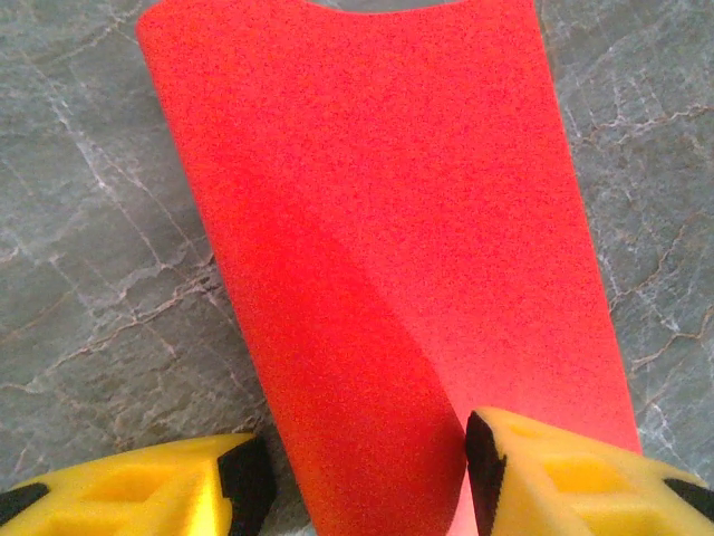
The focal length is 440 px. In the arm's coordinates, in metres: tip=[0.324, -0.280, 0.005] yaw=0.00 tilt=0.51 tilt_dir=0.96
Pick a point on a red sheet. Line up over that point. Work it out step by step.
Red sheet: at (377, 164)
Going straight down, the gripper lands at: (357, 431)
Gap right in the image: about 0.005 m
Gap up in the image: about 0.056 m
Image right, in the arm's axes = (cos(yaw), sin(yaw)) = (cos(0.00), sin(0.00)) = (1.000, 0.000)
Image up, in the arm's axes = (-sin(yaw), cos(yaw)) = (0.000, 1.000)
Move = gap right * image right + gap up * image up = 0.005 * (1.000, 0.000) + 0.056 * (0.000, 1.000) = (0.005, 0.056) m
Goal = tip + move = (0.324, -0.280) + (0.005, 0.056) = (0.329, -0.224) m
Distance to move = sqrt(0.005^2 + 0.056^2) = 0.056 m
Lined up already (within 0.02 m)? 0.056 >= 0.02, so no
